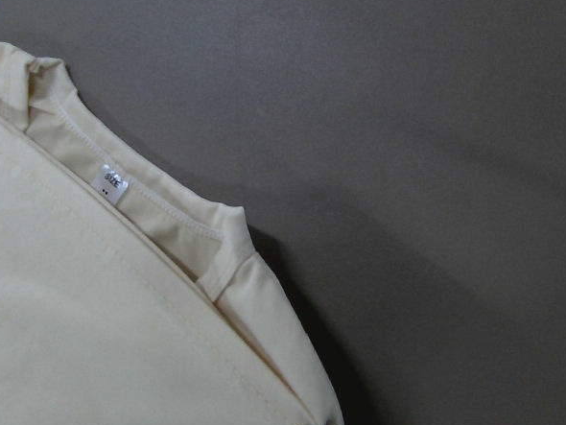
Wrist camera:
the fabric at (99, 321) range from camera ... 8.3 inches
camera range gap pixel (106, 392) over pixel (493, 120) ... 1.1 inches
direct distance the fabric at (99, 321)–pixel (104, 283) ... 0.7 inches
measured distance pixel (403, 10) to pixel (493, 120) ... 2.4 inches
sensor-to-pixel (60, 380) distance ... 8.5 inches
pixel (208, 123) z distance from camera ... 8.6 inches
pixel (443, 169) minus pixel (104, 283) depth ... -1.2 inches
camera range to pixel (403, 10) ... 7.5 inches
